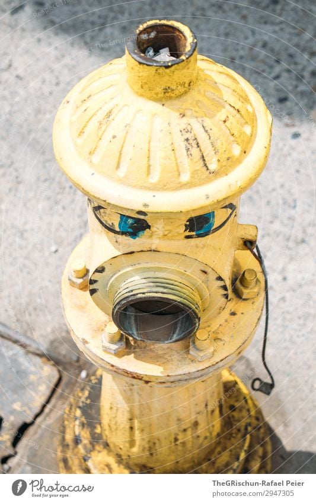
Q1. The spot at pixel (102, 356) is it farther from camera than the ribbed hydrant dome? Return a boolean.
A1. true

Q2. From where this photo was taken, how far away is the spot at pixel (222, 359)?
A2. 1.30 m

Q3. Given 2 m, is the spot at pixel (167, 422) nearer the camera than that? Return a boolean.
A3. true

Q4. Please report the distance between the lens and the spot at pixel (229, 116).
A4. 1.10 m

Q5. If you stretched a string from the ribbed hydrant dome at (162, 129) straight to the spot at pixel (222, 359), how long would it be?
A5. 0.40 m

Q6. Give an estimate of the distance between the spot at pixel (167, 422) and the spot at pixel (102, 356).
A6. 0.24 m

